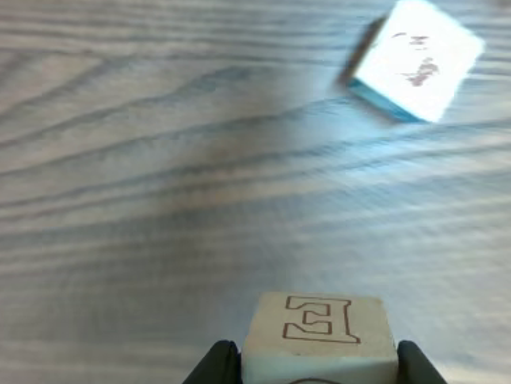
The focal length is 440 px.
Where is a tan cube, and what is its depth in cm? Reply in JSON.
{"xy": [319, 350], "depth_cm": 8.4}
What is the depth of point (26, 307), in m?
0.185
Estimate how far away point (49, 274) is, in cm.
18.3
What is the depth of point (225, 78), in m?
0.173
